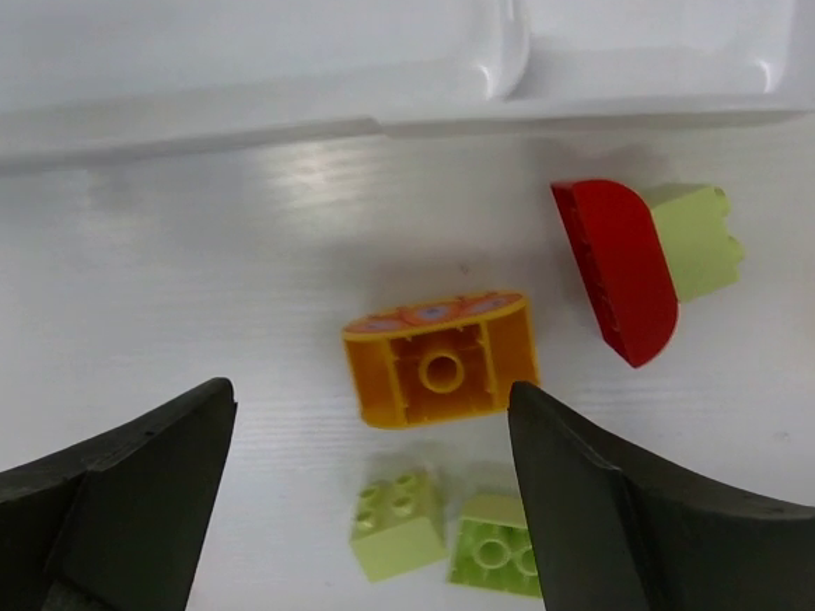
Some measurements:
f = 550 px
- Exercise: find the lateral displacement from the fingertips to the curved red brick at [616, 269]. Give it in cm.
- 7.5 cm right.
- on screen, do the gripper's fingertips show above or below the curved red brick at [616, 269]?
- Below.
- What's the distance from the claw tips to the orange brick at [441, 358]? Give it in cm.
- 3.4 cm.
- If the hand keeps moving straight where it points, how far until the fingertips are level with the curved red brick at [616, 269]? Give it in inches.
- 1.6 in.
